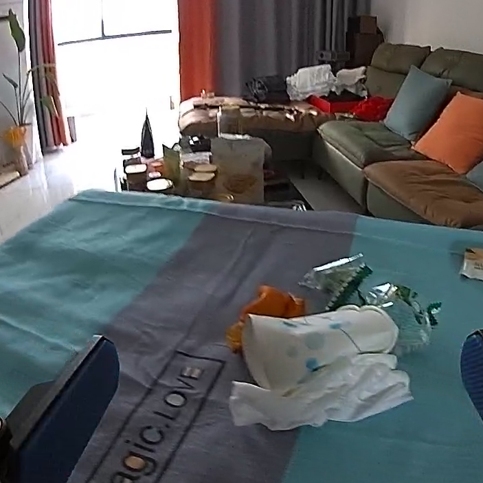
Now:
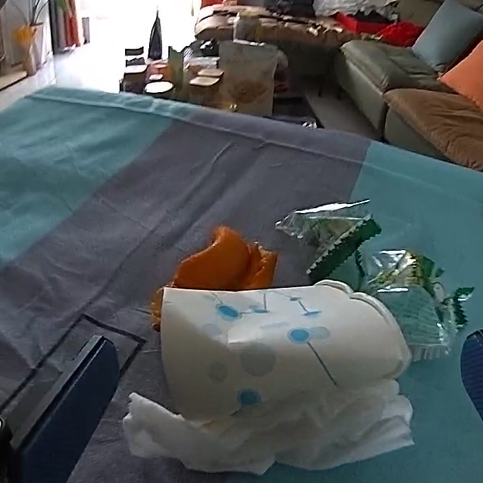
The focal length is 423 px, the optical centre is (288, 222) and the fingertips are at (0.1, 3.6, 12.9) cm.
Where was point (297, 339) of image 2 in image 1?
[334, 328]
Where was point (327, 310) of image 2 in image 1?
[347, 312]
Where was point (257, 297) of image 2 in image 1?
[301, 319]
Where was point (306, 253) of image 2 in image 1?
[324, 298]
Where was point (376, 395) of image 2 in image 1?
[384, 365]
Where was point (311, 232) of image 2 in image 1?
[325, 283]
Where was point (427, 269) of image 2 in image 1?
[405, 293]
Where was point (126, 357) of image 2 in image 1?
[215, 373]
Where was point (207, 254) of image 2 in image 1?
[259, 303]
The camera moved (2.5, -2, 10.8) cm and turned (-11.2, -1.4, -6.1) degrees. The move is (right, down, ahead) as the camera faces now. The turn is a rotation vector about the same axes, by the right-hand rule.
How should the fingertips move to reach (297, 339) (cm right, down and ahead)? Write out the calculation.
Match in image 1: (334, 328)
Lens distortion: small
Without the rotation = (334, 328) rotated by (11.2, 1.4, 6.1) degrees = (336, 248)
Shift in y = 248 - 339 = -91 px
Pixels from centre = 248 - 222 = 26 px
Depth = (focal length * move down - pixels from centre * move ahead) / shift = (423 * (-2) - 26 * 10.8) / (-91) = (-846 - 280.8) / (-91) = -1126.8 / (-91) = 12.4 cm
Right of the camera = (x - centre x) * depth / focal length = (297 - 288) * 12.4 / 423 = 0.3 cm
Down from the camera = (y - centre y) * depth / focal length = (339 - 222) * 12.4 / 423 = 3.4 cm
Offset = (right, down, depth) - fingertips = (0.3, 3.4, 12.4) - (0.1, 3.6, 12.9) = (0.2, -0.2, -0.5) cm
Between the fingers? yes
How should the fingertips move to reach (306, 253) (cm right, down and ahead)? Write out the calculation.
Match in image 1: (324, 298)
Lens distortion: small
Without the rotation = (324, 298) rotated by (11.2, 1.4, 6.1) degrees = (330, 219)
Shift in y = 219 - 253 = -34 px
Pixels from centre = 219 - 222 = -3 px
Depth = (focal length * move down - pixels from centre * move ahead) / shift = (423 * (-2) - (-3) * 10.8) / (-34) = (-846 - (-32.4)) / (-34) = -813.6 / (-34) = 23.9 cm
Right of the camera = (x - centre x) * depth / focal length = (306 - 288) * 23.9 / 423 = 1.0 cm
Down from the camera = (y - centre y) * depth / focal length = (253 - 222) * 23.9 / 423 = 1.8 cm
Offset = (right, down, depth) - fingertips = (1.0, 1.8, 23.9) - (0.1, 3.6, 12.9) = (0.9, -1.8, 11.0) cm
Between the fingers? no
